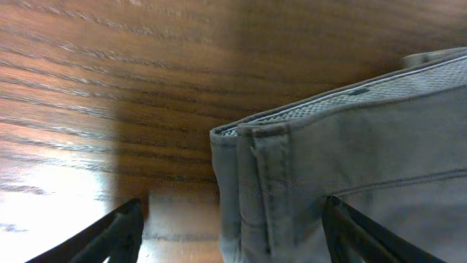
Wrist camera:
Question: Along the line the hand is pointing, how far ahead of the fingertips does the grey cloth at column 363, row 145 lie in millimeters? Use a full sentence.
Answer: The grey cloth lies ahead of the gripper tips, along the gripper axis, by 24 mm.

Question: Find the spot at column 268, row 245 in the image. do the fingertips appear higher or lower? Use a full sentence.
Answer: The fingertips are higher in the image.

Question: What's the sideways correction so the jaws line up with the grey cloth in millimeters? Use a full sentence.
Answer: The TCP must translate sideways to align with the grey cloth, by 61 mm to the right.

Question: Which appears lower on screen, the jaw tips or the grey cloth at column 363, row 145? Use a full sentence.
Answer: In the 2D image, the jaw tips appear lower than the grey cloth at column 363, row 145.

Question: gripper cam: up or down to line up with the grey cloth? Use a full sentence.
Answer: For the jaws to point directly at the grey cloth, the camera frame direction is up.

